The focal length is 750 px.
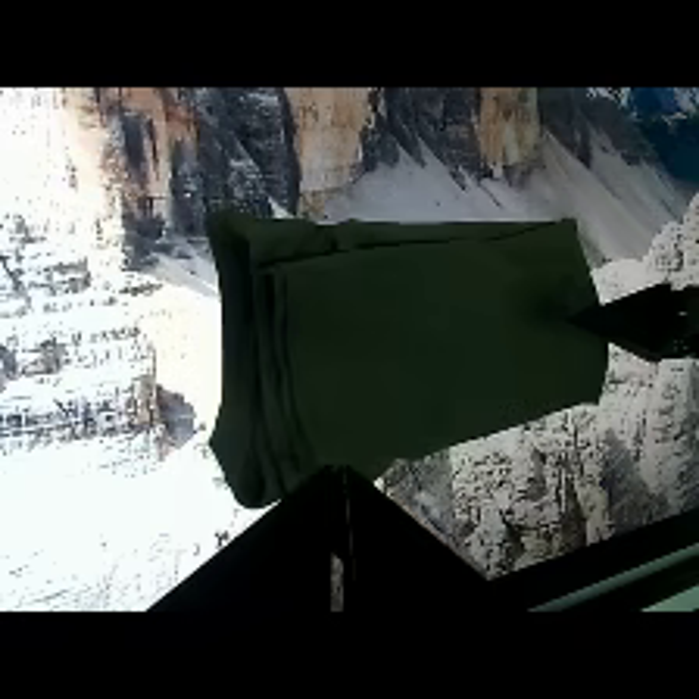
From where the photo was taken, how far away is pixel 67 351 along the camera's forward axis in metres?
0.458

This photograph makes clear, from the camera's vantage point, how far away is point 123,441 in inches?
18.83

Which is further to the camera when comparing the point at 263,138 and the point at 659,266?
the point at 659,266

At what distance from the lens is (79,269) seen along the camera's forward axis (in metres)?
0.458

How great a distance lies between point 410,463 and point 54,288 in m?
0.296

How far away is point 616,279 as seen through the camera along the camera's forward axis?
0.690m

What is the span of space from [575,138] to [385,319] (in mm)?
282

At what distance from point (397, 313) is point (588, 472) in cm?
29.3

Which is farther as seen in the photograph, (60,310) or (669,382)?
(669,382)

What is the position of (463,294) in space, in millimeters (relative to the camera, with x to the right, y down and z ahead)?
(103, -50, 562)

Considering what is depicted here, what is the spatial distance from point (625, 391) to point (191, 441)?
1.433ft

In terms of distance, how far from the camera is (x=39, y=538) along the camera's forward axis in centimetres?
45.8

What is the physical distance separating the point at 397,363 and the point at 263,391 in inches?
4.02

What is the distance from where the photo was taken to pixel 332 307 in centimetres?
50.7

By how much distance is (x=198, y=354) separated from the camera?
50.0cm

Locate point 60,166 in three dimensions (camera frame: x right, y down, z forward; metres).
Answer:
(-0.158, -0.116, 0.448)

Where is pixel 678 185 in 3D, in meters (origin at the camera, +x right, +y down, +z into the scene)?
(0.351, -0.174, 0.744)

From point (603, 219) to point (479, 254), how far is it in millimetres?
188

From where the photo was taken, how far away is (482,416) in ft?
1.924

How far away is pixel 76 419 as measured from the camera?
46.3 cm
